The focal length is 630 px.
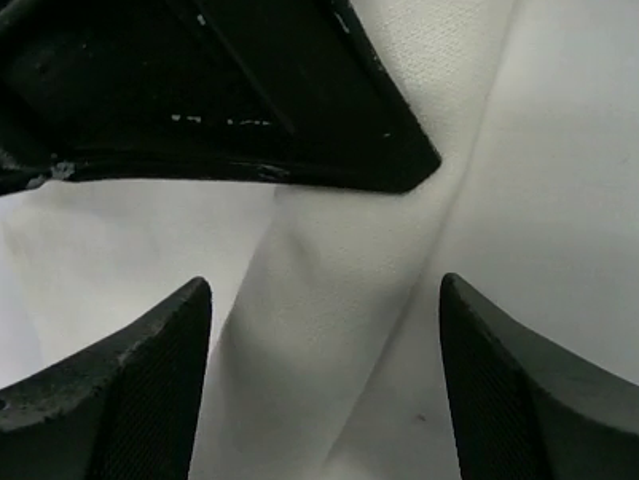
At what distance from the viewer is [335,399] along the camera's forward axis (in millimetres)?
163

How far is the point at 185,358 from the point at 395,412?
62 millimetres

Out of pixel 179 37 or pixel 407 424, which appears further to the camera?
pixel 407 424

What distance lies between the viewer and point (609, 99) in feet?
0.44

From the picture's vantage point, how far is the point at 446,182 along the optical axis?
0.15 meters

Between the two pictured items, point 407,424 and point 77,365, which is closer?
point 77,365

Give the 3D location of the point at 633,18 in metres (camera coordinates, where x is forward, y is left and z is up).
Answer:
(0.131, -0.068, 0.048)

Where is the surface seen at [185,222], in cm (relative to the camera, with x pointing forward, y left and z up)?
(20.1, 4.3, 0.6)

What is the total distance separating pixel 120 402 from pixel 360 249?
72mm

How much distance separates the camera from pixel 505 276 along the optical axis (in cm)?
14.6

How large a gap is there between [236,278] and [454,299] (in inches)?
3.01

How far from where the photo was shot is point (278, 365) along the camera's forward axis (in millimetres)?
158

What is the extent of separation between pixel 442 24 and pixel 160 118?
0.205 ft

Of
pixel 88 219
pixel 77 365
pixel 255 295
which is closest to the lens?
pixel 77 365

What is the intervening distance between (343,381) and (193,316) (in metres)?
0.05

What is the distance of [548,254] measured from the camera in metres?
0.14

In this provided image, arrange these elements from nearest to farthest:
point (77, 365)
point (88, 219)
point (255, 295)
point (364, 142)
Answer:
1. point (77, 365)
2. point (364, 142)
3. point (255, 295)
4. point (88, 219)

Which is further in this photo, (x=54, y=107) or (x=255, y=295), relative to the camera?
(x=255, y=295)

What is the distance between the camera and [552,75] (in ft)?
0.46

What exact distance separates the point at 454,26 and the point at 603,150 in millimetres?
42

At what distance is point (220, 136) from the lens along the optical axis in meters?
0.11

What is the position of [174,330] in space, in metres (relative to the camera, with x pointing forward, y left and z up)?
(0.116, 0.027, -0.017)

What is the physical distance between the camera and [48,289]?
0.24 meters
